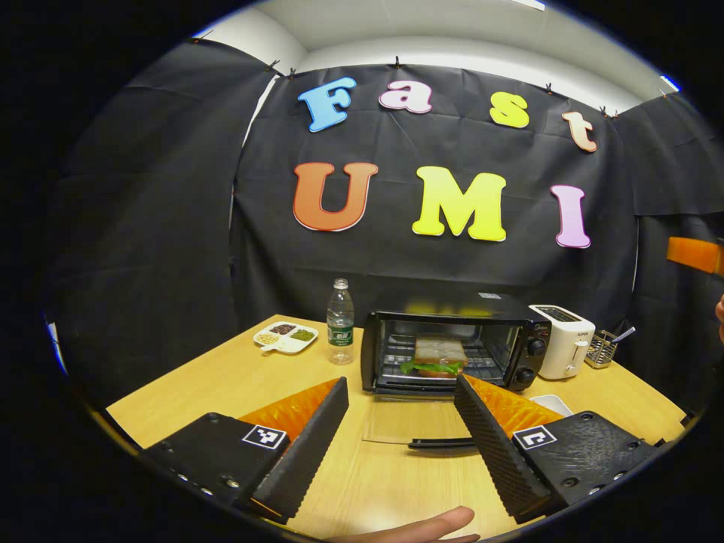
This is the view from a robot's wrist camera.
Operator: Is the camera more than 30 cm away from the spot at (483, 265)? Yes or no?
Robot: Yes
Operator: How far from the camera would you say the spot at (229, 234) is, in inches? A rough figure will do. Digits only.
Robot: 33
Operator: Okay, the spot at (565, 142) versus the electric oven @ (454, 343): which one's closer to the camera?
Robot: electric oven @ (454, 343)
